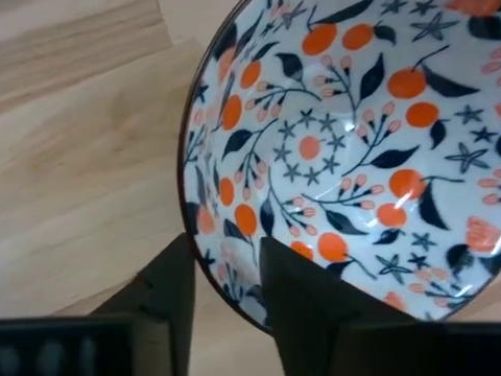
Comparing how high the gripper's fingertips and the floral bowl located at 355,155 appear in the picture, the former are lower.
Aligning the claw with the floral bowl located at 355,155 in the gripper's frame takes 5.2 centimeters to the right and 2.2 centimeters up.
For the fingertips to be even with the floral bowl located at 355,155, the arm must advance 3.7 centimeters.
